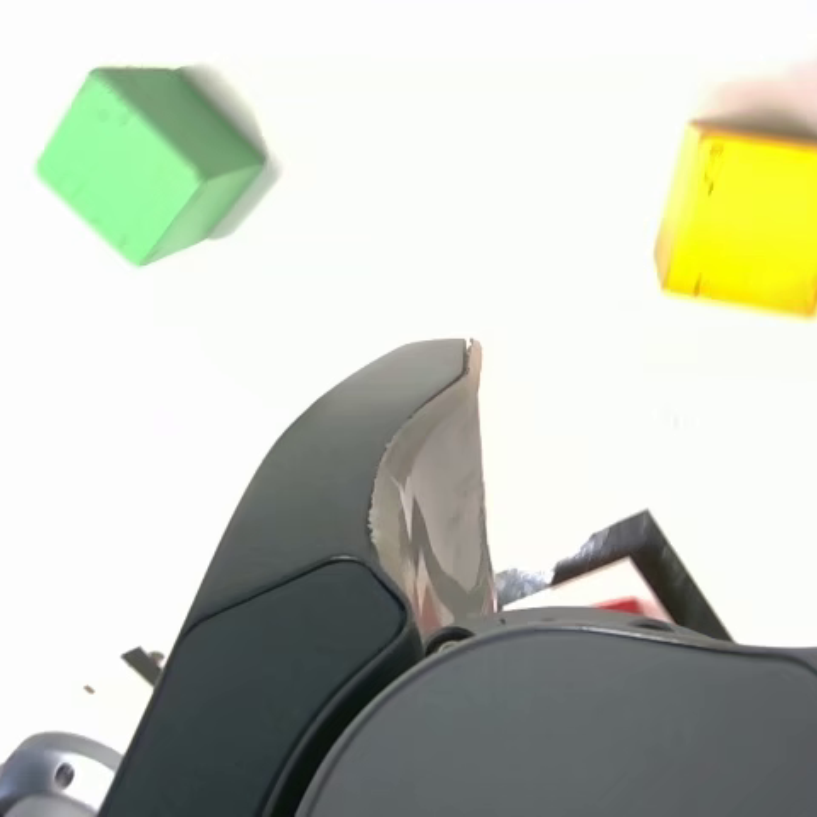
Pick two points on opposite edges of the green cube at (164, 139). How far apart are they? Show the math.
Physical span ~ 5.7 cm
Edge pixels: (86, 223), (207, 94)
Apparent span = sqrt((207 - 86)**2 + (223 - 94)**2) = 177 px
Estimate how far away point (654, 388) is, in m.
0.230
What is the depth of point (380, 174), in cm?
21.4
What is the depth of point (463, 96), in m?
0.199
